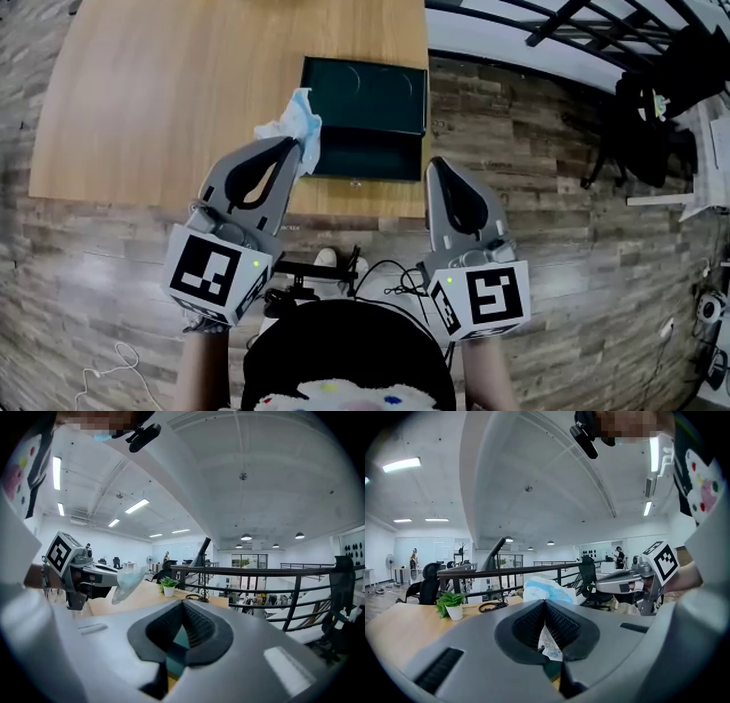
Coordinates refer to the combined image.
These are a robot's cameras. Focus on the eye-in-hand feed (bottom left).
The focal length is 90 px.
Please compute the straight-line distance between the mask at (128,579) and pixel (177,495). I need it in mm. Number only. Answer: 1565
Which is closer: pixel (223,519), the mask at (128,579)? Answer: mask at (128,579)
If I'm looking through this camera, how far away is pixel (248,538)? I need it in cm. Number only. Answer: 347.2
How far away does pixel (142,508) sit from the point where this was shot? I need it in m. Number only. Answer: 3.875
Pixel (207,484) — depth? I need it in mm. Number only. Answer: 2286
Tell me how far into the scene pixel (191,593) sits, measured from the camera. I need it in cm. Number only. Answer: 83.4
